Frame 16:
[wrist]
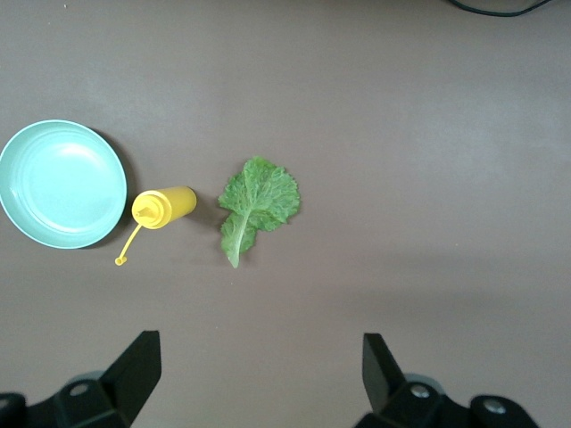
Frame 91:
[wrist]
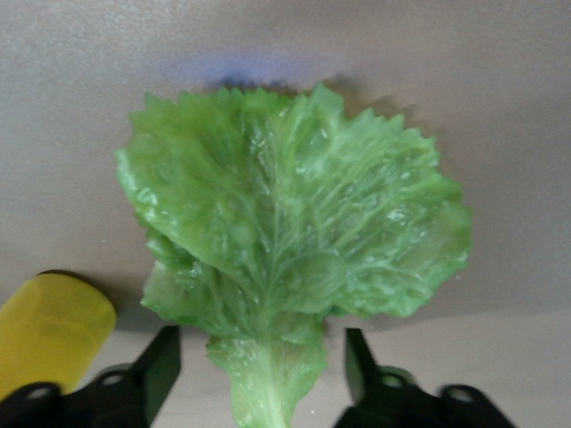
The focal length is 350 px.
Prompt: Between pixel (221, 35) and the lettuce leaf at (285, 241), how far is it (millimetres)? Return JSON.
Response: {"result_mm": 63}

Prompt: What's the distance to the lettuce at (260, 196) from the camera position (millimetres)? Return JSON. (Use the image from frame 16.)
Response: {"result_mm": 540}

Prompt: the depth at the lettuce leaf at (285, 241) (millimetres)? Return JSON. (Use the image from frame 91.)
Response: {"result_mm": 113}

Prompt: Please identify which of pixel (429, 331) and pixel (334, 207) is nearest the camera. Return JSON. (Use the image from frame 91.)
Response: {"result": "pixel (334, 207)"}

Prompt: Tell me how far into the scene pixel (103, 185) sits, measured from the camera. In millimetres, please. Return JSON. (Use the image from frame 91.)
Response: {"result_mm": 130}

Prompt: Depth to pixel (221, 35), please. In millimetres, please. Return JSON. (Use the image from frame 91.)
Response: {"result_mm": 92}

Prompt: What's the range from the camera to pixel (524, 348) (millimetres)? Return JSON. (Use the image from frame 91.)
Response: {"result_mm": 158}

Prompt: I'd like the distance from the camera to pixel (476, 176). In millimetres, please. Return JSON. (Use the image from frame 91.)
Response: {"result_mm": 108}

